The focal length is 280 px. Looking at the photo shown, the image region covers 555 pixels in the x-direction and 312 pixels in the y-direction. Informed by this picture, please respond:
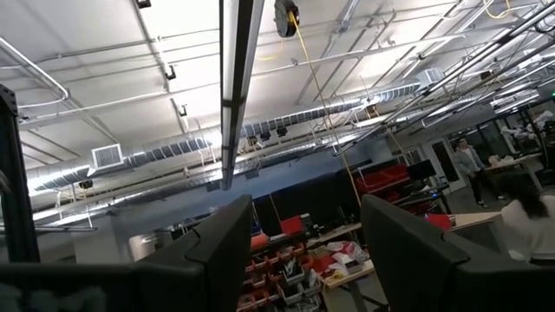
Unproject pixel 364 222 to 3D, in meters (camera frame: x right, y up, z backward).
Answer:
(0.031, -0.023, -0.100)

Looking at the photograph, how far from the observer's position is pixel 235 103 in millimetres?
2166

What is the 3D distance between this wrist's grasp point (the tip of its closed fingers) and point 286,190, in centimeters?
510.0

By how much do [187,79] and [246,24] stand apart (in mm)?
1943

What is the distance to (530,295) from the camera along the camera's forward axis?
0.041m

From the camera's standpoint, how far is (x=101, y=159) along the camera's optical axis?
3.639m

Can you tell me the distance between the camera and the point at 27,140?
10.593ft

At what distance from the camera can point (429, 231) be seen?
7.2 cm

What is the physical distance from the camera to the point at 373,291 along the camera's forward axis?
321.1 cm

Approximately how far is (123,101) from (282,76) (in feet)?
6.243

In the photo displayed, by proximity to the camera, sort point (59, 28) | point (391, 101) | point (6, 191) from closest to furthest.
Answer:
point (6, 191), point (59, 28), point (391, 101)

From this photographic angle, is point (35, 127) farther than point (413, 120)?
No

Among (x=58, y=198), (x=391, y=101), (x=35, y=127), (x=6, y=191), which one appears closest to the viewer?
(x=6, y=191)

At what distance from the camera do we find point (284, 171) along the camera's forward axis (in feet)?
17.741

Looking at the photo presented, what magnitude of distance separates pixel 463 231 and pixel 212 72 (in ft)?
9.483

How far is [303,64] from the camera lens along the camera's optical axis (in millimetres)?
3509

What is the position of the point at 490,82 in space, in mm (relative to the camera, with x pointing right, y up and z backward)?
(4137, 1466, -5424)

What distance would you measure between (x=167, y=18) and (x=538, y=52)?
5.921 meters

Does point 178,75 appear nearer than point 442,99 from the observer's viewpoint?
Yes

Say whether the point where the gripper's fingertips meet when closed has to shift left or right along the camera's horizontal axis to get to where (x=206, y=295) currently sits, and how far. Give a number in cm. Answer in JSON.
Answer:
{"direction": "left", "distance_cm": 2.6}

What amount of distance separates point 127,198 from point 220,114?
130.09 inches

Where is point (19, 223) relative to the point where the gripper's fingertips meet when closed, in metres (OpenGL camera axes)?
(-0.537, -0.115, -0.456)

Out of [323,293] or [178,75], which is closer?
[323,293]

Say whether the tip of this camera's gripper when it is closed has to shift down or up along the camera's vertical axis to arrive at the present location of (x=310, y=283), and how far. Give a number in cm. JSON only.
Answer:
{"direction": "down", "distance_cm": 94.7}

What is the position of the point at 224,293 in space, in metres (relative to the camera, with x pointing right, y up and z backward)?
(-0.014, -0.035, -0.071)

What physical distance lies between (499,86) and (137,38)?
246.37 inches

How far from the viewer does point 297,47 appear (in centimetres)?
322.6
